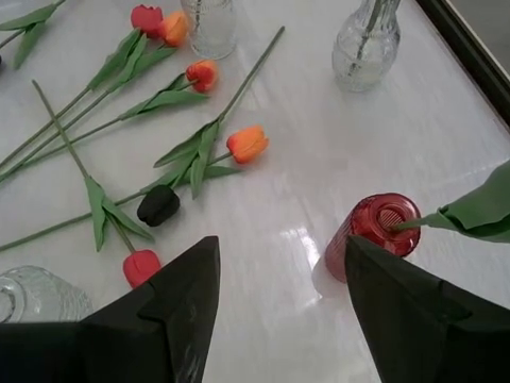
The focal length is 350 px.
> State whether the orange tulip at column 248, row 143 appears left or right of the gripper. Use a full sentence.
Relative to the gripper, the orange tulip at column 248, row 143 is on the left.
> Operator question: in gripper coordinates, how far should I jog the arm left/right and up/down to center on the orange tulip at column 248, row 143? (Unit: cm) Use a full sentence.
To line the gripper up with the orange tulip at column 248, row 143 in its own frame, it should move 1.6 cm left and 2.5 cm down.
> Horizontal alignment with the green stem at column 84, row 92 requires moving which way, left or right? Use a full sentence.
In this image, the green stem at column 84, row 92 sits on the gripper's left.
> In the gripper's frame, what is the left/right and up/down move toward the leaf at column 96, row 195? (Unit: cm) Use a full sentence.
The in-plane displacement from the gripper axis to the leaf at column 96, row 195 amounts to 18.0 cm left and 7.7 cm down.
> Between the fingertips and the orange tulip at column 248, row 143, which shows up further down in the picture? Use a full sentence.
The fingertips are further down in the picture.
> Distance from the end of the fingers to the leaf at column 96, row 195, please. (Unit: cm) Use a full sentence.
Distance from the claw tips to the leaf at column 96, row 195 is estimated at 31.9 cm.
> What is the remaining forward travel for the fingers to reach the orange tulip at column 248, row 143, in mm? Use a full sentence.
Along where the gripper points, the separation between its tips and the orange tulip at column 248, row 143 is 274 mm.
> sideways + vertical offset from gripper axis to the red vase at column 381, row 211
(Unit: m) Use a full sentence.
To line the gripper up with the red vase at column 381, row 211 in its own frame, it should move 0.080 m right and 0.041 m down.
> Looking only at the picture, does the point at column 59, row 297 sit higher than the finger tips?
No.
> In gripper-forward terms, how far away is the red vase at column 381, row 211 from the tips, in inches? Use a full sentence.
Along the tool axis, the red vase at column 381, row 211 sits beyond the tool tip by 5.0 in.
